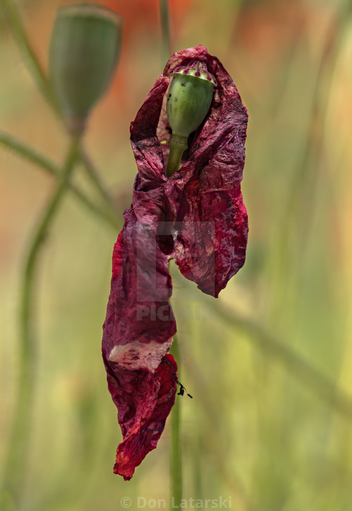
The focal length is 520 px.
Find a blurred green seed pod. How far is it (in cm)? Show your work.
Position in the image: (83, 58)
Opposite edges: (70, 131), (92, 4)
Span in pixels = √((92 - 70)² + (131 - 4)²) = 129 px
Actual span ≈ 2.0 cm
Depth = focal length · actual span / span in pixels = 520 · 2.0 / 129 = 8.1 cm
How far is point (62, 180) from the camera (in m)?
0.084
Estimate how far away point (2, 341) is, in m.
0.112
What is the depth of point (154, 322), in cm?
5.2
